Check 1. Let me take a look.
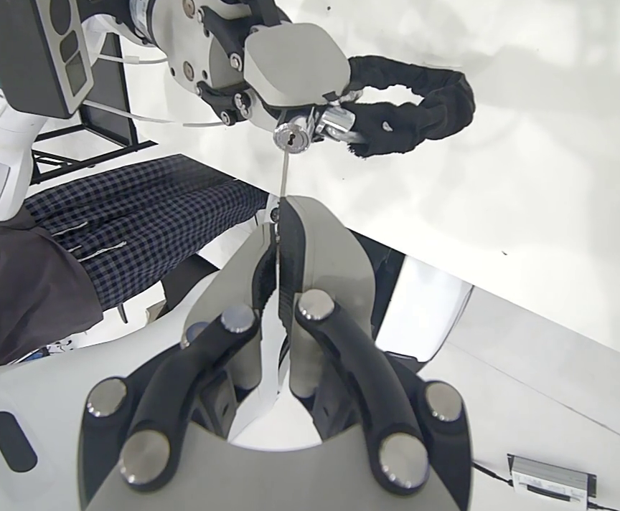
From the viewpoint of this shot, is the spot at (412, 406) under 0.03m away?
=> no
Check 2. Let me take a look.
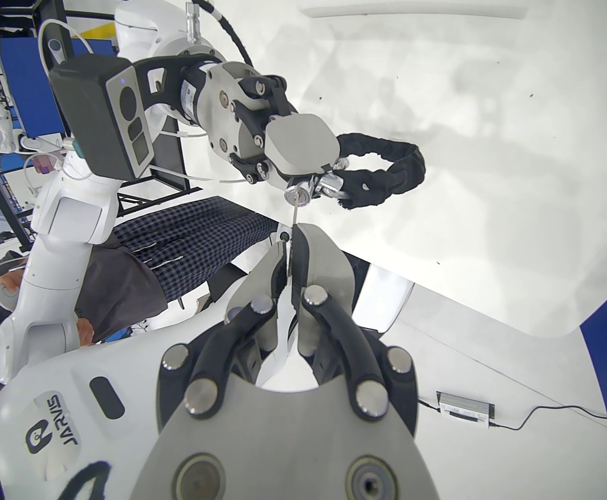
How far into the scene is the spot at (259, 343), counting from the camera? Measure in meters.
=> 0.082m
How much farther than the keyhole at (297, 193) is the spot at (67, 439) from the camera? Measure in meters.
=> 0.084m
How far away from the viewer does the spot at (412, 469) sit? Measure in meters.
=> 0.045m
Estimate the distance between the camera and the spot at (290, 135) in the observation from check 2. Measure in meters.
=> 0.155m
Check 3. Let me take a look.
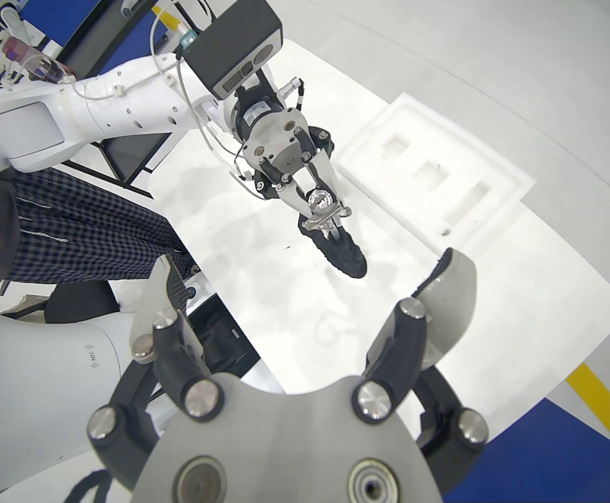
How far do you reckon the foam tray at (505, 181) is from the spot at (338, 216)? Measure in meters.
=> 0.401m
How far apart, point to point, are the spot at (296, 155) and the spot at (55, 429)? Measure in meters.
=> 0.451m
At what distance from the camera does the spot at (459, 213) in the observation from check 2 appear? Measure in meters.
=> 0.366m
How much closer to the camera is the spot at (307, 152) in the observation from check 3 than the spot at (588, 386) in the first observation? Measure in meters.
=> 0.913m
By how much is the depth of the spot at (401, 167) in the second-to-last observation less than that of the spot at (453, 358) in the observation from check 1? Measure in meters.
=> 1.144m
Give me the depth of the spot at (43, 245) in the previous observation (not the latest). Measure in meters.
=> 0.341m
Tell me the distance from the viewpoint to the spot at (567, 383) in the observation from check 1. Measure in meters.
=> 1.157m
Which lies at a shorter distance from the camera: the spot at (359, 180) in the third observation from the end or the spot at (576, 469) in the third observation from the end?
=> the spot at (359, 180) in the third observation from the end
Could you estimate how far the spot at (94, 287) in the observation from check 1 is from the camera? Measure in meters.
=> 0.770m
